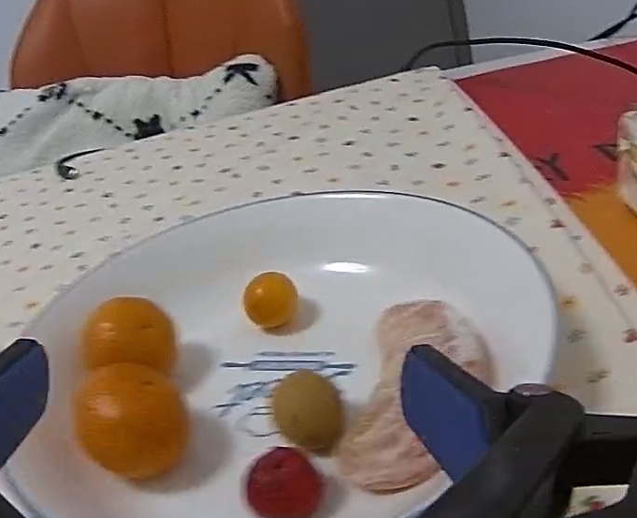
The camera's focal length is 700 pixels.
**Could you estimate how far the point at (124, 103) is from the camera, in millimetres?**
897

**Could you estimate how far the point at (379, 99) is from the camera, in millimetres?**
544

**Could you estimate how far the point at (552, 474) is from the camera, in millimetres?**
80

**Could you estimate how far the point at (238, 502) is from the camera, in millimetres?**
225

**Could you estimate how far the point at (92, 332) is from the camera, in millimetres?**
270

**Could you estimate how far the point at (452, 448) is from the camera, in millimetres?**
113

